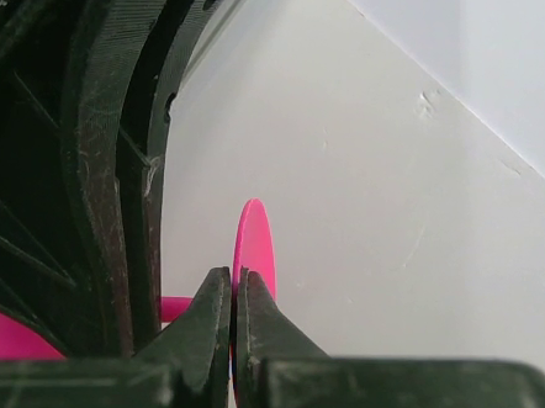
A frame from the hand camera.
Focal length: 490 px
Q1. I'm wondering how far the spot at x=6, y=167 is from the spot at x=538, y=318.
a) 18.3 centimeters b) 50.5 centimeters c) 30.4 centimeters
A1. b) 50.5 centimeters

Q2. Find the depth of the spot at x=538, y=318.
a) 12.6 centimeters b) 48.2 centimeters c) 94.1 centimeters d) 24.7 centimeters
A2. b) 48.2 centimeters

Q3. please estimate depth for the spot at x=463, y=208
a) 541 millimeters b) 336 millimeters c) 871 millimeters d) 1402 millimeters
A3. a) 541 millimeters

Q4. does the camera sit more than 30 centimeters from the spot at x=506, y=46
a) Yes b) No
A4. a) Yes

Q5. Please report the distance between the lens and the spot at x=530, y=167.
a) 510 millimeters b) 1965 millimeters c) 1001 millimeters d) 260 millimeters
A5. a) 510 millimeters

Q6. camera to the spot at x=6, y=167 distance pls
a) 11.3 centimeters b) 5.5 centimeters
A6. a) 11.3 centimeters

